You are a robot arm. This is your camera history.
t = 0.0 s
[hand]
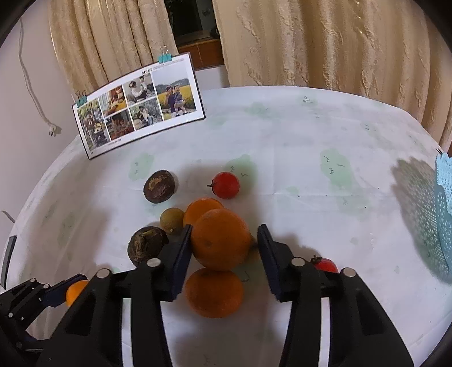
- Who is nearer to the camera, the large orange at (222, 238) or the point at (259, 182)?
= large orange at (222, 238)
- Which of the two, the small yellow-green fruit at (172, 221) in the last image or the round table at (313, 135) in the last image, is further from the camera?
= round table
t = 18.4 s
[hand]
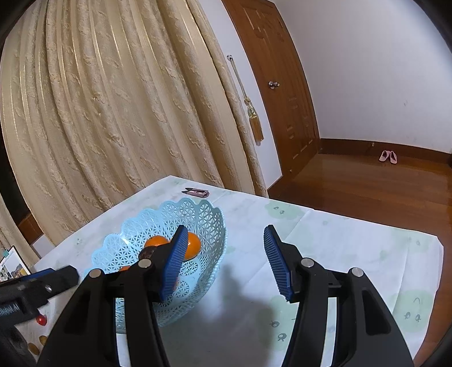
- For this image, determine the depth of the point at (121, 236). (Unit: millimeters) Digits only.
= 242
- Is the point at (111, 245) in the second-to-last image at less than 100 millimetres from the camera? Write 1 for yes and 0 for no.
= 0
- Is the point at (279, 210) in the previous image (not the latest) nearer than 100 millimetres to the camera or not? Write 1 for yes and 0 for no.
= 0
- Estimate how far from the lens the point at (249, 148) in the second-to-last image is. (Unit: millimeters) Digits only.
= 233
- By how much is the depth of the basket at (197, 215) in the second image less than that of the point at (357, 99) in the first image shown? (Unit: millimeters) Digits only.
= 54
